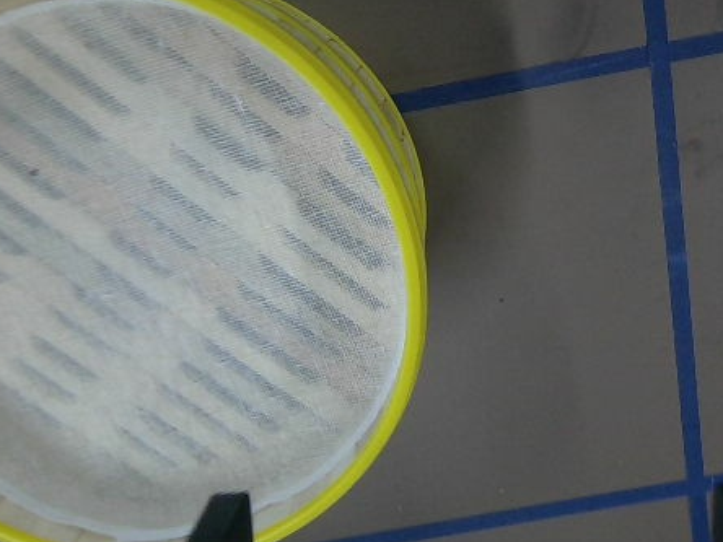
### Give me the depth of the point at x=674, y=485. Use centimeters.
Close to 41.7 cm.

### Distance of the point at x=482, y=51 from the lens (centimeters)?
Maybe 34.6 cm.

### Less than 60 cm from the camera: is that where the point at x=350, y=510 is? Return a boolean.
True

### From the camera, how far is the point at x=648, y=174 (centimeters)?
Looks like 36.0 cm.

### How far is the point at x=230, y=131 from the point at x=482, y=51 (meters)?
Straight line: 0.135 m.

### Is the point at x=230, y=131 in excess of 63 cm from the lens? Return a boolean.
False

